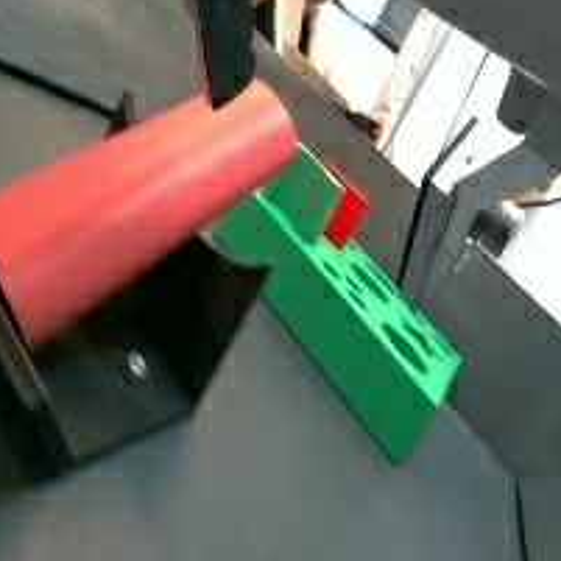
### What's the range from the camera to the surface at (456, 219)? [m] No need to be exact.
Its depth is about 0.11m.

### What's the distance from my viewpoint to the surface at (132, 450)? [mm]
190mm, roughly.

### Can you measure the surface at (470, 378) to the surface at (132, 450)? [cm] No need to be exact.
Straight line: 48cm.

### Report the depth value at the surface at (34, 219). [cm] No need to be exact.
That's 16cm.

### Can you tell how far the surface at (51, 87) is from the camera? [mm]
Looks like 400mm.

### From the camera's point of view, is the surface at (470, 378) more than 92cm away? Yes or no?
No.

